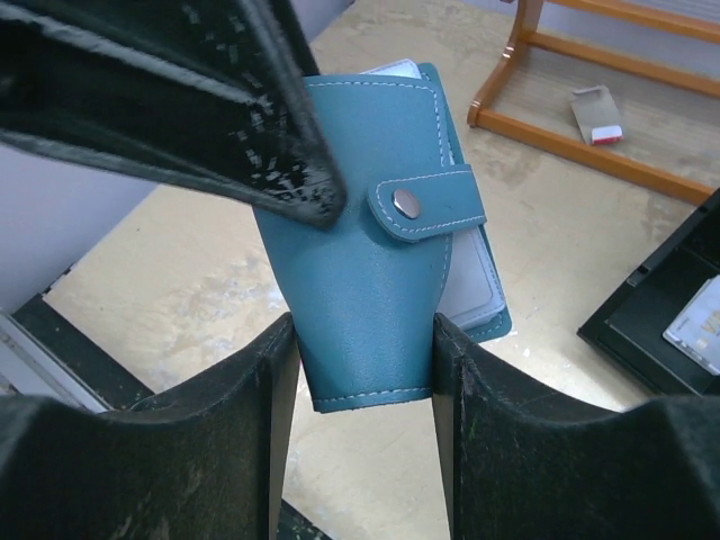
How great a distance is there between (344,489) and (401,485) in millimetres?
49

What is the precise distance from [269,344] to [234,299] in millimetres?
383

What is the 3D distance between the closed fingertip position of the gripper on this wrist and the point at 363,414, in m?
0.281

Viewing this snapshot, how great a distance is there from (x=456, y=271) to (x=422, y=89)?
0.060m

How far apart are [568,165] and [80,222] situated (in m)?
0.592

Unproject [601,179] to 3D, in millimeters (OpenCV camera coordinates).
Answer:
(270, -112, 506)

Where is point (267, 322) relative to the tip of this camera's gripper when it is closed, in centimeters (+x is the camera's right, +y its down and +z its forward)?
(-10.3, 3.2, 31.1)

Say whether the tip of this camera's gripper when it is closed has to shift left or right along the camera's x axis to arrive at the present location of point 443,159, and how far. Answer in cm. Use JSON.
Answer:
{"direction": "right", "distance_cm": 2.5}

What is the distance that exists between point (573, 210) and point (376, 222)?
437 mm

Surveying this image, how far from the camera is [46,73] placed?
0.257ft

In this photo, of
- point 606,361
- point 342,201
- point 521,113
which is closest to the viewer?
point 342,201

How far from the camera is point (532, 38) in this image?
590 millimetres

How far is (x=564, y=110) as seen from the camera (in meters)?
0.558

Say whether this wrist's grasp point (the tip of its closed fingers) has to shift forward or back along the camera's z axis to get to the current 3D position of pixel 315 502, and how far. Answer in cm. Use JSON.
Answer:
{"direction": "forward", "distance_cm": 22.8}

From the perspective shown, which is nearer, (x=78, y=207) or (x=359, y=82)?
(x=359, y=82)

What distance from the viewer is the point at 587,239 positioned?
0.472 m

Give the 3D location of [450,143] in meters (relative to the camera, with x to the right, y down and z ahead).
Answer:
(0.027, -0.043, 0.144)

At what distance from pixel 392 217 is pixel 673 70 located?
624 mm

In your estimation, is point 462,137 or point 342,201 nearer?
point 342,201

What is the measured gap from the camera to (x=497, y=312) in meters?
0.157

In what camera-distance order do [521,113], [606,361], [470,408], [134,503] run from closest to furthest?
[134,503]
[470,408]
[606,361]
[521,113]

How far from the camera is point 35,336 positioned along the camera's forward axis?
489 millimetres

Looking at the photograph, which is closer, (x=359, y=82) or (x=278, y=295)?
(x=359, y=82)

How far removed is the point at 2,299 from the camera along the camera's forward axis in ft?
1.655

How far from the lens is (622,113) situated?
1.799ft

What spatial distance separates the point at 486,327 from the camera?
16.2 centimetres

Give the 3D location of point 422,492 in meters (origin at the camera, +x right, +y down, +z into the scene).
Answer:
(0.047, 0.184, 0.373)
